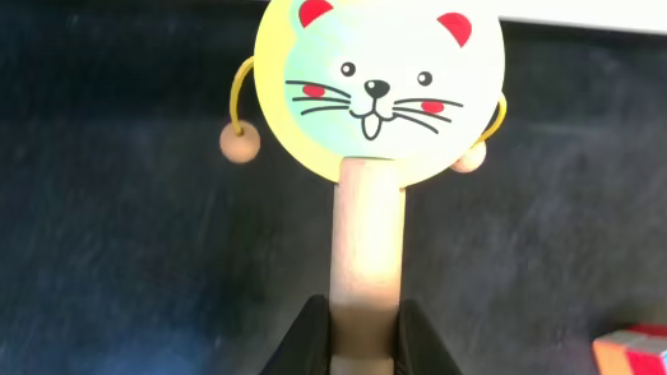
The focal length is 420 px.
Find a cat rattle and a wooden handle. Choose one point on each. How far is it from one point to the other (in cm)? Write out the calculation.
Cat rattle: at (378, 65), depth ≈ 7.3 cm
Wooden handle: at (369, 199), depth ≈ 7.4 cm
Difference across the image ≈ 2.4 cm
Depth difference = 7.4 − 7.3 = 0.1 cm
Straight-line distance = √(difference across the image² + depth difference²) = √(2.4² + 0.1²) = 2.4 cm
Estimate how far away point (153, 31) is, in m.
0.240
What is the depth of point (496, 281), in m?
0.270
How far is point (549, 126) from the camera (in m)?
0.315
